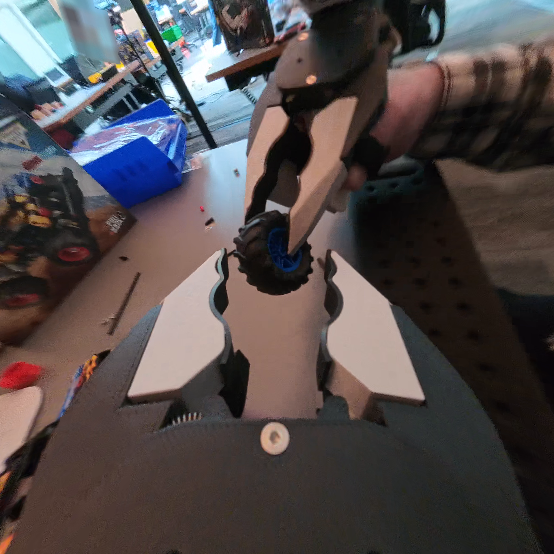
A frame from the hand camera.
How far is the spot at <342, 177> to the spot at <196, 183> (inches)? 15.5 inches
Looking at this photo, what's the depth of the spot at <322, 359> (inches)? 2.9 inches
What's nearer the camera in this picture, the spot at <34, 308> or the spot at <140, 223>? the spot at <34, 308>
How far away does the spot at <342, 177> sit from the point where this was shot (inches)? 5.7 inches
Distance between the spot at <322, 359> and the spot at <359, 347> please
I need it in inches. 0.5 inches
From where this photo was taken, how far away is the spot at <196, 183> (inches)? 18.2 inches
